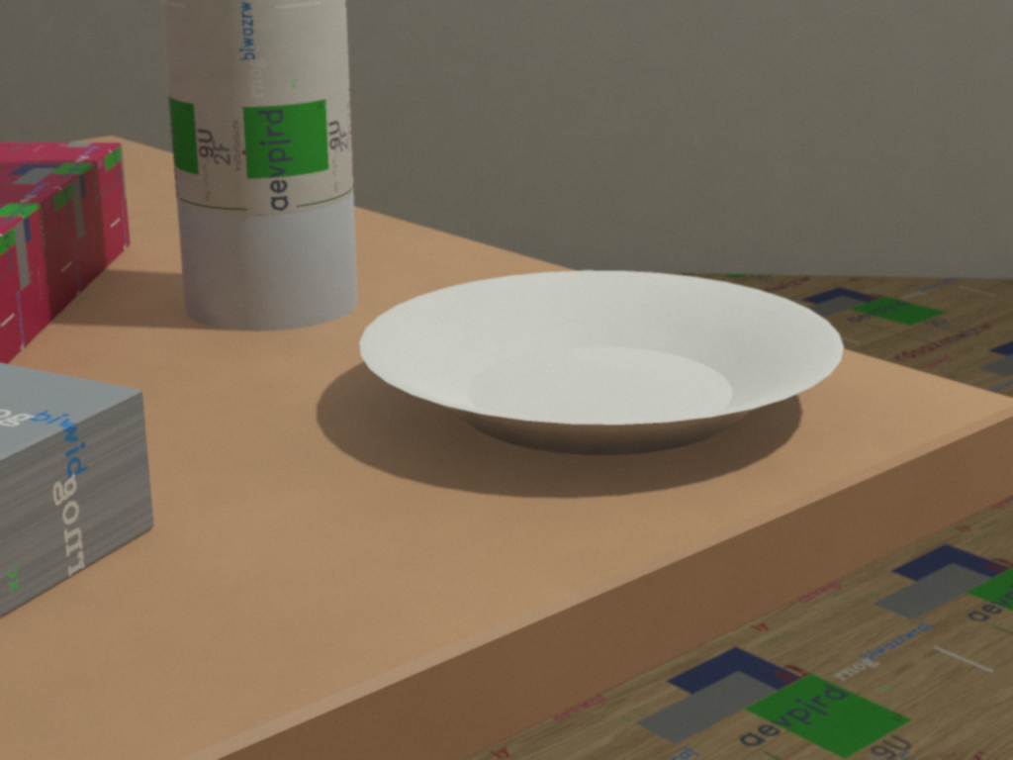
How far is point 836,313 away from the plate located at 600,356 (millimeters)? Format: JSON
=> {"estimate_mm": 2604}
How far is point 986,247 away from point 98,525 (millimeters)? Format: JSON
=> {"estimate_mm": 3021}
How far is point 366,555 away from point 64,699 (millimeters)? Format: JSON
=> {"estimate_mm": 88}
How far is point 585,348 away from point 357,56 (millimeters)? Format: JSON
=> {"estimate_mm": 2781}
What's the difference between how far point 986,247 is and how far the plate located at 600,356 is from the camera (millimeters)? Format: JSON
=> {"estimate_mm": 2714}
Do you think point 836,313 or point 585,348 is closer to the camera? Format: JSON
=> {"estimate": "point 585,348"}
